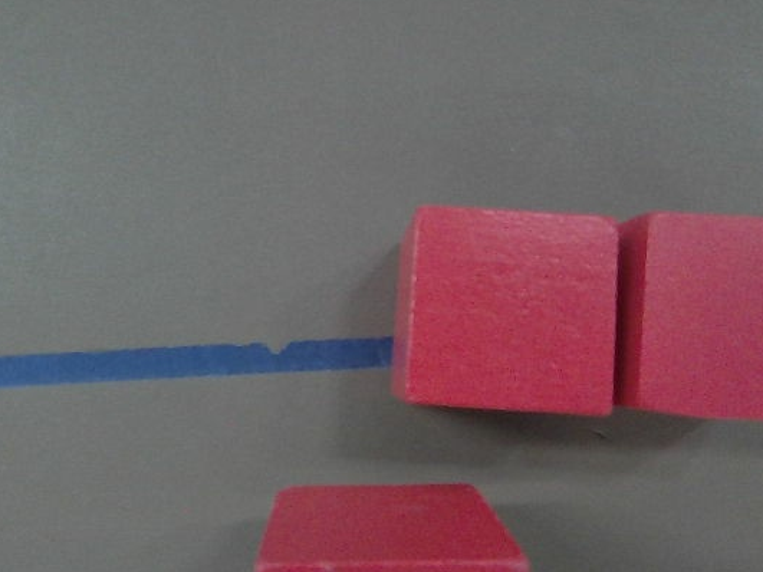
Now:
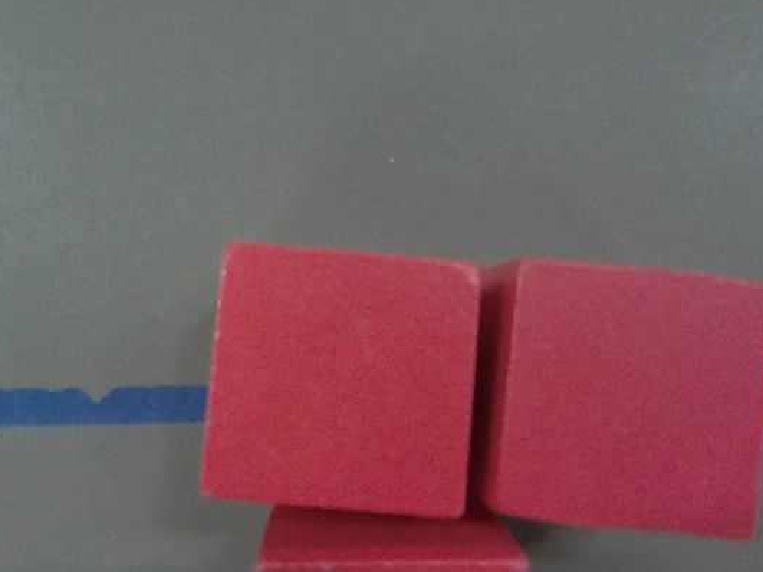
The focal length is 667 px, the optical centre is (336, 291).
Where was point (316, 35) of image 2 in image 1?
[447, 50]
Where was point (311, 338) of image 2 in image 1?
[487, 278]
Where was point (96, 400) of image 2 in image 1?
[276, 352]
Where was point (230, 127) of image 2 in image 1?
[379, 126]
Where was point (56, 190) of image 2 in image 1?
[239, 181]
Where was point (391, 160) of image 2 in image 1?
[512, 149]
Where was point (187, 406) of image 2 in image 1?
[349, 355]
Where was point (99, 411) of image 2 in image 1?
[278, 361]
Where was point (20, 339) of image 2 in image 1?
[213, 304]
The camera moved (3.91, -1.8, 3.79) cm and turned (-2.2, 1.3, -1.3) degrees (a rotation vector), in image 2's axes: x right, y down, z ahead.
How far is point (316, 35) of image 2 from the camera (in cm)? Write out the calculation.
Match in image 1: (447, 50)
Lens distortion: small
With the camera's turn undone = (447, 50) rotated by (2.2, -1.3, 1.3) degrees = (439, 24)
Shift in x = 439 - 316 = 123 px
Pixels from centre = 439 - 336 = 103 px
Depth = (focal length · move right - pixels from centre · move ahead) / shift = (667 · 3.91 - 103 · 3.79) / 123 = (2607.97 - 390.37) / 123 = 2217.6 / 123 = 18.0 cm
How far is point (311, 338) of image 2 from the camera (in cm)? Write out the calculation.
Match in image 1: (487, 278)
Lens distortion: small
With the camera's turn undone = (487, 278) rotated by (2.2, -1.3, 1.3) degrees = (472, 256)
Shift in x = 472 - 311 = 161 px
Pixels from centre = 472 - 336 = 136 px
Depth = (focal length · move right - pixels from centre · move ahead) / shift = (667 · 3.91 - 136 · 3.79) / 161 = (2607.97 - 515.44) / 161 = 2092.53 / 161 = 13.0 cm
